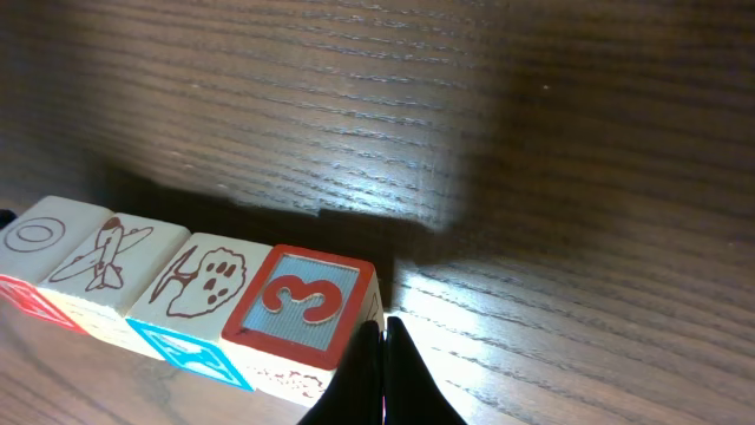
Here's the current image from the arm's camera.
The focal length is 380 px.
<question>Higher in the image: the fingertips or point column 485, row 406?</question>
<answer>In the image, the fingertips appear higher than point column 485, row 406.</answer>
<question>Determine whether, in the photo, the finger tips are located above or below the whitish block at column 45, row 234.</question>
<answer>In the photo, the finger tips are below the whitish block at column 45, row 234.</answer>
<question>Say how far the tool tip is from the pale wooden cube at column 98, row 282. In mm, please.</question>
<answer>Distance is 80 millimeters.</answer>
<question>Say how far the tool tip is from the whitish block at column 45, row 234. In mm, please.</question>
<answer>Distance is 111 millimeters.</answer>
